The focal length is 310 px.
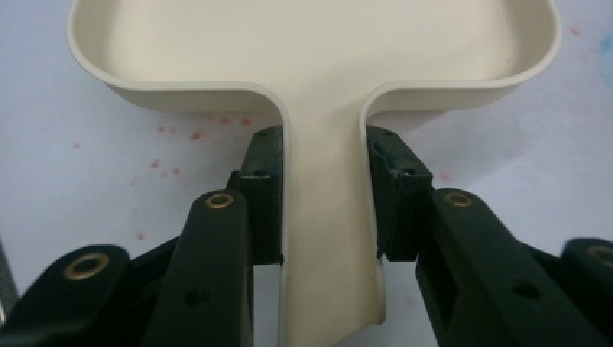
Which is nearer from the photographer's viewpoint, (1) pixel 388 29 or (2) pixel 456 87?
(2) pixel 456 87

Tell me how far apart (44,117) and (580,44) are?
26.9cm

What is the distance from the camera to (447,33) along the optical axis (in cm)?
12.3

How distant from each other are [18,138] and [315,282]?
0.16 m

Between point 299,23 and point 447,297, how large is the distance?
109 millimetres

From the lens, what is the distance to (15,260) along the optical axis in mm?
137

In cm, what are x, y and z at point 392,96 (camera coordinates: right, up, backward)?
(2.7, 2.5, -10.0)

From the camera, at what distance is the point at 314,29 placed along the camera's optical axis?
124 millimetres

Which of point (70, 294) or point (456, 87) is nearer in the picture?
point (70, 294)

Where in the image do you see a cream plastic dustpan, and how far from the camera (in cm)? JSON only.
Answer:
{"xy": [318, 49], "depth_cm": 12.1}

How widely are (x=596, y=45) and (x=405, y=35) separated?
11.1 cm

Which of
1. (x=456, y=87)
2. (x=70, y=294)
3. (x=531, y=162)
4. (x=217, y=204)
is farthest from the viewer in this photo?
(x=531, y=162)

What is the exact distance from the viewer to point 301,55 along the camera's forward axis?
12.0 centimetres

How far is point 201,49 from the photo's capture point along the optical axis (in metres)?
0.12

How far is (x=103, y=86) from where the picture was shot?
0.16 meters

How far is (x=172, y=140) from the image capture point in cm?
14.8

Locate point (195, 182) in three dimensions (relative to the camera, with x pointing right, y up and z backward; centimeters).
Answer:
(-5.0, -0.4, -14.2)

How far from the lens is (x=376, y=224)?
8.8 cm
